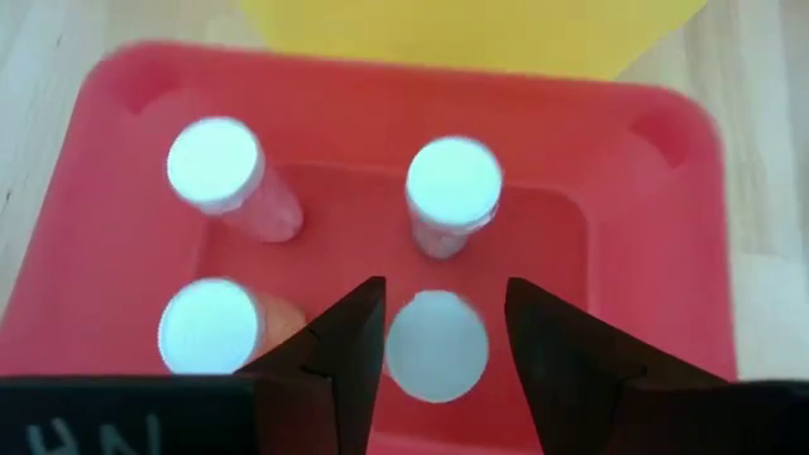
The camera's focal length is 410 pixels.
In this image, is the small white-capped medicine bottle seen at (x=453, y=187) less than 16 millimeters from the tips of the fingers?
no

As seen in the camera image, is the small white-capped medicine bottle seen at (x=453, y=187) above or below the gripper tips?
above

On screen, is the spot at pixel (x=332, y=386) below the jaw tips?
yes

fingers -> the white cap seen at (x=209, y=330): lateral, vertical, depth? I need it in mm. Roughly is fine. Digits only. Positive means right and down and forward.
-62, 5, -6

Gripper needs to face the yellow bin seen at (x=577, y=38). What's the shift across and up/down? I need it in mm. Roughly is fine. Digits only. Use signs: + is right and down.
54, -72

